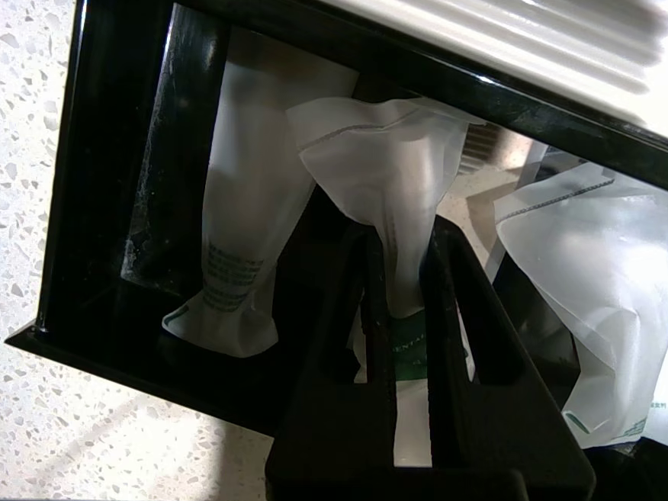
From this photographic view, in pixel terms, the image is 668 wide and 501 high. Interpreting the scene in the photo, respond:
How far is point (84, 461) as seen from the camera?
0.227m

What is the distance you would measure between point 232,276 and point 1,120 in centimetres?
10.8

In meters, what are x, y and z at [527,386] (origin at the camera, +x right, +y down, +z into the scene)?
(0.032, 0.023, 0.081)

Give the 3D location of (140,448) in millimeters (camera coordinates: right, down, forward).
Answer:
(-85, 87, 220)

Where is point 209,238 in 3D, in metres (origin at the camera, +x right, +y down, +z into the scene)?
(-0.035, -0.004, 0.142)

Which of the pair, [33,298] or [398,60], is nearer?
[398,60]

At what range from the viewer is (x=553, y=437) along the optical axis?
7.4 cm

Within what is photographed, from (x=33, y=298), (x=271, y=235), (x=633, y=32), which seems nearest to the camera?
(x=633, y=32)

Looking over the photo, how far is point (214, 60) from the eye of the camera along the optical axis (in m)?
0.147

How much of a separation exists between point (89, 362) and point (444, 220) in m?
0.103

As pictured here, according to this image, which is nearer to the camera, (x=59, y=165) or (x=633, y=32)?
(x=633, y=32)

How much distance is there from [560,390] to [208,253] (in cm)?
12.5

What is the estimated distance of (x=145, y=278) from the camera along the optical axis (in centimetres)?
17.3

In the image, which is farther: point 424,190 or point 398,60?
point 424,190

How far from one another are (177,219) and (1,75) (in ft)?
0.254

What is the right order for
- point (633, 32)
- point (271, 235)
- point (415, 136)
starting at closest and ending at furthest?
point (633, 32) → point (415, 136) → point (271, 235)

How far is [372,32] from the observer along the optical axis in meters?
0.089

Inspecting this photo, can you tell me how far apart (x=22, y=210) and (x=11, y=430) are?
0.106 meters

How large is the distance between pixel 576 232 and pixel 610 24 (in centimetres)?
5.7

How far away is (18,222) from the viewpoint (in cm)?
19.0

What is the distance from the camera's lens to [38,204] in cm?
18.6

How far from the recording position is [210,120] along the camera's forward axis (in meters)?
0.154

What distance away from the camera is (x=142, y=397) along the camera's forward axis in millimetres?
211
